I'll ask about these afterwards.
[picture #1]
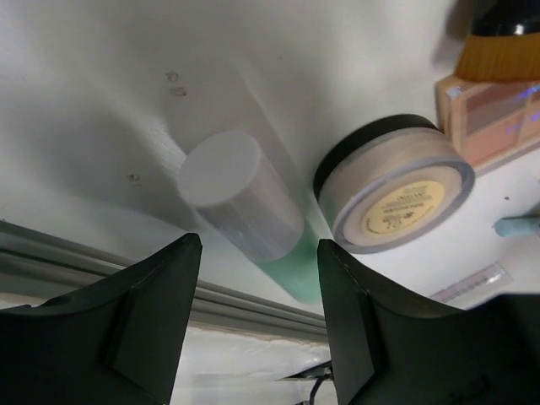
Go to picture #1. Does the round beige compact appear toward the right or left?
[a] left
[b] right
b
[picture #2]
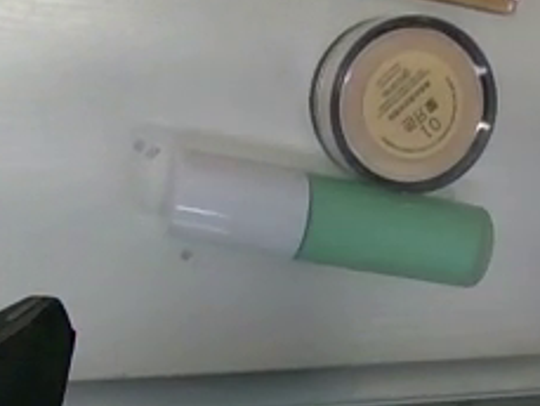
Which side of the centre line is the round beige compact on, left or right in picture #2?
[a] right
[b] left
a
